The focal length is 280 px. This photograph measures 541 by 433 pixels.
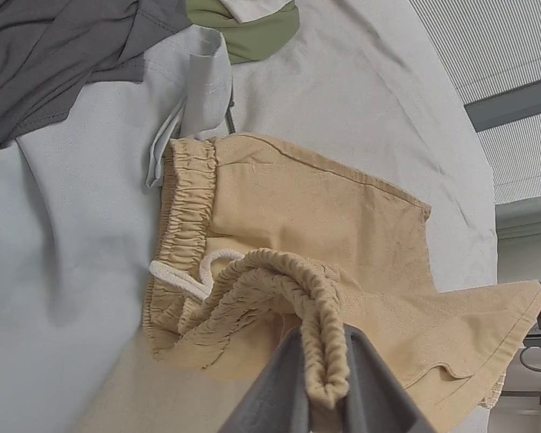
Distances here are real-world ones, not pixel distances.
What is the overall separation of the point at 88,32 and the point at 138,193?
108mm

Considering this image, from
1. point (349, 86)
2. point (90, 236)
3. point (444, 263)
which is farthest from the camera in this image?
point (444, 263)

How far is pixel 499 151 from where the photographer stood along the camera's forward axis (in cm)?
115.9

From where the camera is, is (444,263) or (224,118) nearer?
(224,118)

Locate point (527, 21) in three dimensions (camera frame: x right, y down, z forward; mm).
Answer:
(1030, -783, 662)

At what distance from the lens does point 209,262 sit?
180mm

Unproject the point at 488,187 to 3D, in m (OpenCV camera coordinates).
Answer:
(0.991, -0.110, 1.037)

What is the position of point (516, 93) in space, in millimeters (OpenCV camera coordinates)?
(1175, -573, 935)

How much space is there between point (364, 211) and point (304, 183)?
127mm

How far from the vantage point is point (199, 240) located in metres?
0.186

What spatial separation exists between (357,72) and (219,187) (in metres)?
0.339

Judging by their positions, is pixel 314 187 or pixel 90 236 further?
pixel 314 187

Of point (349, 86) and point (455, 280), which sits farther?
point (455, 280)

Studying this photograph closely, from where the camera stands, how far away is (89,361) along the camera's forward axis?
5.98 inches

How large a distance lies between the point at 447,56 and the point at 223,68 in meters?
1.311

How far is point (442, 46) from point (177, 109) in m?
1.306

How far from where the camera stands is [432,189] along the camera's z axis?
534 mm

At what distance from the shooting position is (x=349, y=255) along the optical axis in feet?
1.043

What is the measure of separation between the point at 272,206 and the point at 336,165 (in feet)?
0.427

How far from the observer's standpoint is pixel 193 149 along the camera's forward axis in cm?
18.5

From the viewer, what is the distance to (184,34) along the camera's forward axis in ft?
0.635

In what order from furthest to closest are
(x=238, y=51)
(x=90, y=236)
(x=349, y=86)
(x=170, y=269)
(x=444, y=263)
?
(x=444, y=263), (x=349, y=86), (x=238, y=51), (x=170, y=269), (x=90, y=236)

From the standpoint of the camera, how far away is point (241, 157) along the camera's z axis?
207mm
